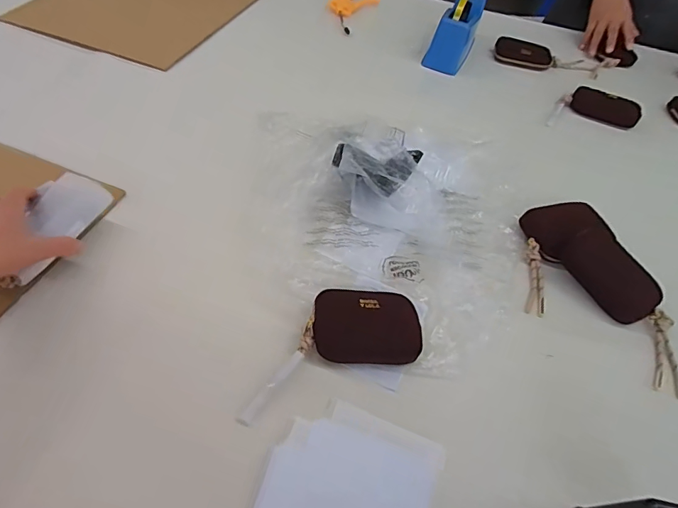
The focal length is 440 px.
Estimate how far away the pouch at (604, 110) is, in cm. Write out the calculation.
Endpoints: (570, 97), (640, 119)
Physical size ≈ 13.4 cm
Apparent size = √((640 - 570)² + (119 - 97)²) = 73 px
Distance = focal length · physical size / apparent size = 440 · 13.4 / 73 = 80.8 cm
